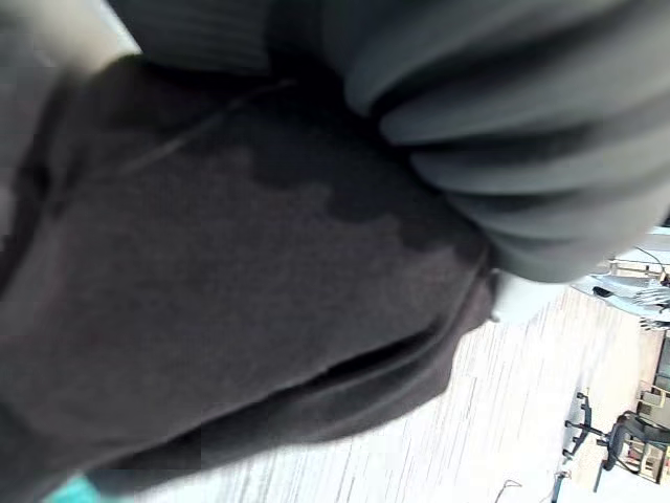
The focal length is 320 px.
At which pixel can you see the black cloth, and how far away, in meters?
(231, 314), 0.063 meters

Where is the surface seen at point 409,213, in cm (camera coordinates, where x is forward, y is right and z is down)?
(7.3, 1.5, -1.1)

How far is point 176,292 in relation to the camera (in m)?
0.060

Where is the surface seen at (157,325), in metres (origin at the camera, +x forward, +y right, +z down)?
(0.060, -0.035, 0.012)

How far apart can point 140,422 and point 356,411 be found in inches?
1.86

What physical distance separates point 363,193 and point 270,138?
0.076ft

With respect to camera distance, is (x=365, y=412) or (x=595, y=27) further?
(x=365, y=412)

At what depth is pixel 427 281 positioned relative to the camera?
0.228ft

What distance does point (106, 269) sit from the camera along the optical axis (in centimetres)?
5.8

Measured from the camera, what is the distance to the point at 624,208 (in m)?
0.063

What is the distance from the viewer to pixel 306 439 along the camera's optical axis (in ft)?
0.255

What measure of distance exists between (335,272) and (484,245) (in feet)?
0.117

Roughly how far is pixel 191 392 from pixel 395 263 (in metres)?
0.051

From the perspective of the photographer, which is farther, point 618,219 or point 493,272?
point 493,272

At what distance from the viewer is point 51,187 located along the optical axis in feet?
0.197

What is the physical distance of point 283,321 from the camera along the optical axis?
67 millimetres

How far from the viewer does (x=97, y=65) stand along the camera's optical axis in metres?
0.072
